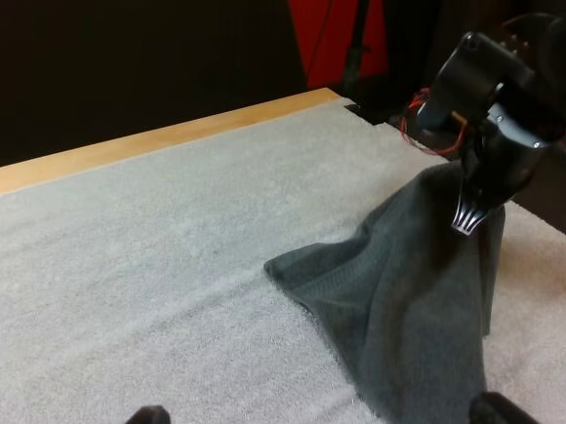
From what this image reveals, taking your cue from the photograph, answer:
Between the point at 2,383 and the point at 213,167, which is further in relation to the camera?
the point at 213,167

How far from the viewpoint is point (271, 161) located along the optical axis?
78.5 centimetres

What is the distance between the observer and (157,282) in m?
0.567

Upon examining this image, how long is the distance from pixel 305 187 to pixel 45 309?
0.337 m

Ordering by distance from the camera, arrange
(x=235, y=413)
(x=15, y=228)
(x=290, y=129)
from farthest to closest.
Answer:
(x=290, y=129) → (x=15, y=228) → (x=235, y=413)

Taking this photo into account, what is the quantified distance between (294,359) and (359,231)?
200 mm

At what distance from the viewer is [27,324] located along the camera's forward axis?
511 millimetres

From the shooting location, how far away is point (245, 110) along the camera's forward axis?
2.979 feet

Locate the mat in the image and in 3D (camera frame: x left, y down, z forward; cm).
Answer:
(164, 268), at (11.6, 5.6, 58.5)

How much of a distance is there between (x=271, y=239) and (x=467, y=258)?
203mm

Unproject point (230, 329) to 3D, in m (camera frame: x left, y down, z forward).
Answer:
(0.046, 0.104, 0.523)

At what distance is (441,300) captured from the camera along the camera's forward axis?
0.559 metres

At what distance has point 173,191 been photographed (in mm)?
702

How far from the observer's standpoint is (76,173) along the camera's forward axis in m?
0.713

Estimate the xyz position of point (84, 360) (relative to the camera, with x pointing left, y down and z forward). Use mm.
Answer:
(159, 119, 483)

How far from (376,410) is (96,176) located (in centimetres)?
43.2

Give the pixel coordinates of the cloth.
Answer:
[408, 307]

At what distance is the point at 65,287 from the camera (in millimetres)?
552
